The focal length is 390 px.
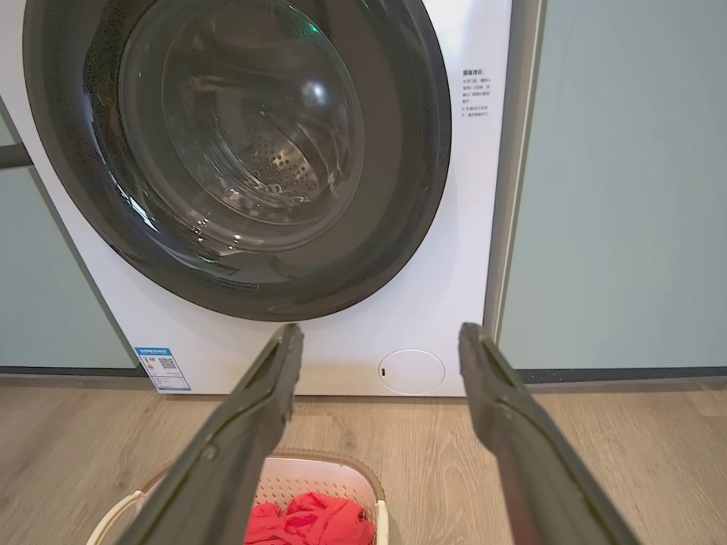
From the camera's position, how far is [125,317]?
0.654 m

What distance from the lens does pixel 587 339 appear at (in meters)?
0.615

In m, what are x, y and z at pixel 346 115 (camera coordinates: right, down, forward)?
(-0.020, -0.182, 0.450)

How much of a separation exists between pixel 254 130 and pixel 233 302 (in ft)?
0.795

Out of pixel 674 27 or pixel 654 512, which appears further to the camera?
pixel 654 512

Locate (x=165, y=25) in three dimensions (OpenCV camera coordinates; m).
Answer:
(-0.215, -0.267, 0.417)

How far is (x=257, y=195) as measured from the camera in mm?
533

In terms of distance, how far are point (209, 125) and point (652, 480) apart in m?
0.801

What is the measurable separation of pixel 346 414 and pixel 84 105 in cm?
59.5

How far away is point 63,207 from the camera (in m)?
0.547

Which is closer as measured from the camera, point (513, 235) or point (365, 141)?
point (365, 141)

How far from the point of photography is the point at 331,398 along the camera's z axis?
0.739 meters

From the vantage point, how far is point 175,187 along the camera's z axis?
0.528 metres

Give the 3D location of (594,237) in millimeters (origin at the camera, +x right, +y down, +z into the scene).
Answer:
(316, -48, 521)

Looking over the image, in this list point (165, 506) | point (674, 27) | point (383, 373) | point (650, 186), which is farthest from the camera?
point (383, 373)

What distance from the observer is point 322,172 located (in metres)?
0.499

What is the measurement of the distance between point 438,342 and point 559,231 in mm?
245

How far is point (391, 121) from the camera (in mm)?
425

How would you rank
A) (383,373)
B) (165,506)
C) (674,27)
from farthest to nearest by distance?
(383,373)
(674,27)
(165,506)

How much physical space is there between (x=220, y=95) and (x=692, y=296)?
718 mm

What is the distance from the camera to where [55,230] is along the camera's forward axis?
581mm

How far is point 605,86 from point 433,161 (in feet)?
0.706

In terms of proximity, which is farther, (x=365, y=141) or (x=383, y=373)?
(x=383, y=373)
